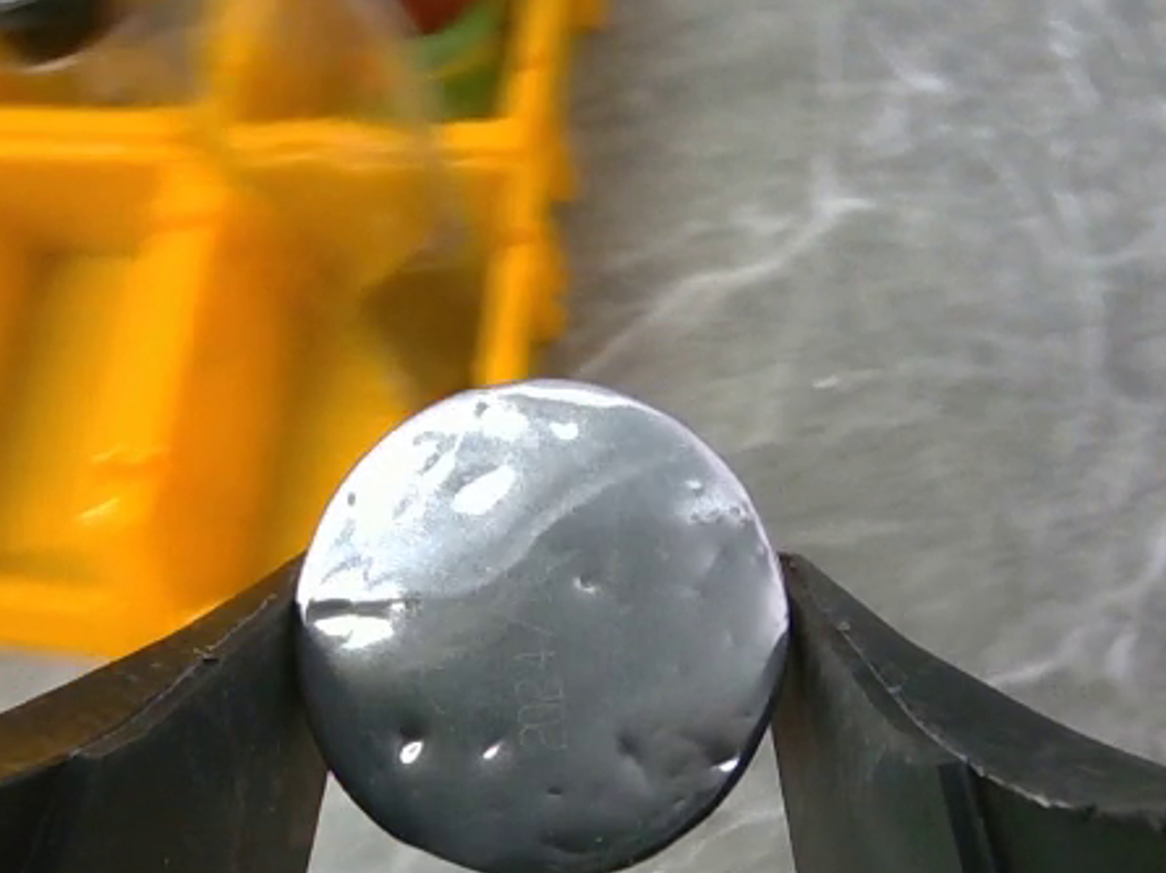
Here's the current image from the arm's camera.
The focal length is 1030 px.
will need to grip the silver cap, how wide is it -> 5.6 cm
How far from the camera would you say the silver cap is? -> 11.4 cm
